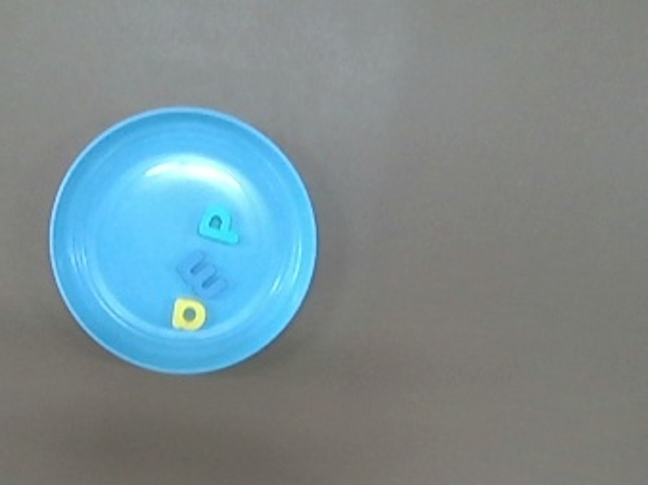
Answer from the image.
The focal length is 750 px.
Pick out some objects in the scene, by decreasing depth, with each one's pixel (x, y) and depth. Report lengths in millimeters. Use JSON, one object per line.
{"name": "yellow letter", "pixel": [188, 313], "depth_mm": 575}
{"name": "blue plate", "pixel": [183, 240], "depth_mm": 567}

